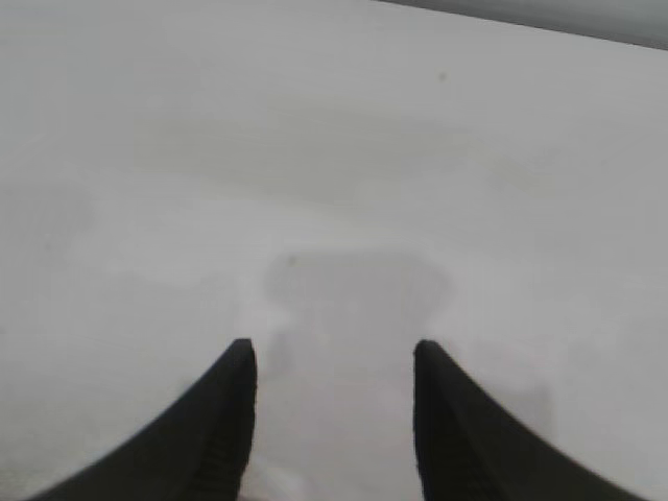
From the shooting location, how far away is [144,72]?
0.938ft

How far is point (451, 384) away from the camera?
0.324ft

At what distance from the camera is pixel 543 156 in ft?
0.86

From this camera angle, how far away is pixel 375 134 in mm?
269

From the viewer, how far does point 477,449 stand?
3.10 inches

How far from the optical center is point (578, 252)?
24.4 cm

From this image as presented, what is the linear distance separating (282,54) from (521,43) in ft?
0.43

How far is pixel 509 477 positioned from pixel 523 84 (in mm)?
249

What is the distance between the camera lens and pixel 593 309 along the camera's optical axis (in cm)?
23.4

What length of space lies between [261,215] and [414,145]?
8.3cm

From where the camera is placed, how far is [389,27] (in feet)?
0.98

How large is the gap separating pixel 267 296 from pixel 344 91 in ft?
0.38

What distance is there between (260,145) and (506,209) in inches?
4.86

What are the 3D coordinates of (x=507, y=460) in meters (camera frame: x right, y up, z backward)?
(0.024, -0.031, -0.076)

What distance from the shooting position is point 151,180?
0.26 m

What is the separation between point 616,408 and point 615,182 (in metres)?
0.10

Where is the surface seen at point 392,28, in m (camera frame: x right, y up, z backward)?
(0.031, 0.116, -0.298)

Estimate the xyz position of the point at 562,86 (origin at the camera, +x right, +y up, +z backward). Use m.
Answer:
(0.116, 0.079, -0.280)
